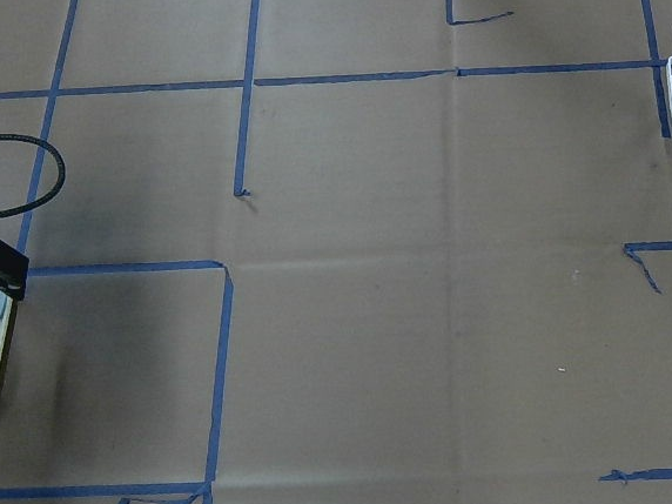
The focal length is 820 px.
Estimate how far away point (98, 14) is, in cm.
105.0
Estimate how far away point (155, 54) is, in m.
1.024
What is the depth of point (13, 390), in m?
0.845
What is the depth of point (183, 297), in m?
0.883
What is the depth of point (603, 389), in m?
0.819
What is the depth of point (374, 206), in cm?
91.3
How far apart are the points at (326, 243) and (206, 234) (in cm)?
13.5
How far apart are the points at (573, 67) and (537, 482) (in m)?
0.491
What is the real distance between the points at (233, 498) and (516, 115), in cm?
51.8
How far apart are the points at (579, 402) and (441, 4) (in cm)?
53.2
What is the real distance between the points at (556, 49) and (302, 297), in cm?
42.7
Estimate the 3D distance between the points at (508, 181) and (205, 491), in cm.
45.3
